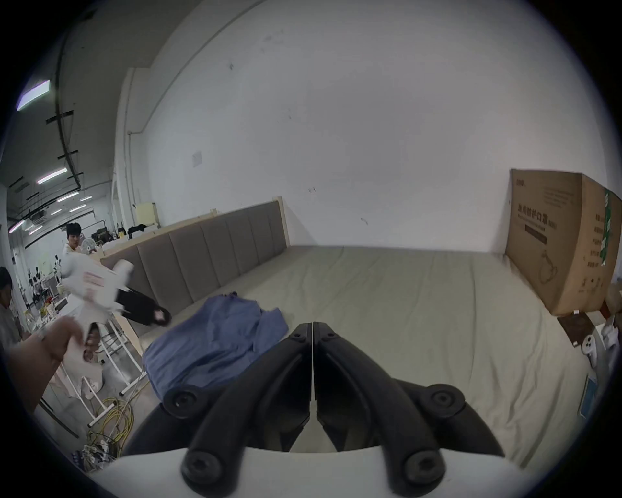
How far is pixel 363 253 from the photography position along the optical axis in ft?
3.38

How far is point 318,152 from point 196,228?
84.1 centimetres

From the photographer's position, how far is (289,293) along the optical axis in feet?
2.41

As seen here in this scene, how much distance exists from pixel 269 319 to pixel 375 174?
0.92 meters

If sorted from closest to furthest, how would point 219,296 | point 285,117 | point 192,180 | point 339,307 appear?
point 339,307 → point 219,296 → point 285,117 → point 192,180

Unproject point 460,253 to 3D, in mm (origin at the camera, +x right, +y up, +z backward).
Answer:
(835, -25, -804)

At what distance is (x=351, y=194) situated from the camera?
42.15 inches

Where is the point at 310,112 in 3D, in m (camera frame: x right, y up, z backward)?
(-0.001, 0.881, -0.978)

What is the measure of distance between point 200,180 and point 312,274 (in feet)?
5.77

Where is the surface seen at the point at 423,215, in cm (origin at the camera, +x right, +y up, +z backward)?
(63.8, 18.9, -90.4)

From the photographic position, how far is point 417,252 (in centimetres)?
92.4

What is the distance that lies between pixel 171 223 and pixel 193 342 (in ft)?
9.65

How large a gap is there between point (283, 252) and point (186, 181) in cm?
175.9

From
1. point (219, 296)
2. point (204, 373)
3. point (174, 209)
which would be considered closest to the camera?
point (204, 373)

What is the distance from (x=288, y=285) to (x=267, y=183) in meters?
0.88

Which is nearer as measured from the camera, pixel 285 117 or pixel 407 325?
pixel 407 325

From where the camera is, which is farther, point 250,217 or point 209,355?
point 250,217

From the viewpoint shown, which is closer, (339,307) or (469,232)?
(339,307)

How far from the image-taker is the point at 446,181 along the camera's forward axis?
77.4 centimetres

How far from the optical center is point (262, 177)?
133.0 cm

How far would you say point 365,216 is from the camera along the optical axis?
1.07m

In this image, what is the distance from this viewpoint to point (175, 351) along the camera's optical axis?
0.42 metres

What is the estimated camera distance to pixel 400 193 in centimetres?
92.9
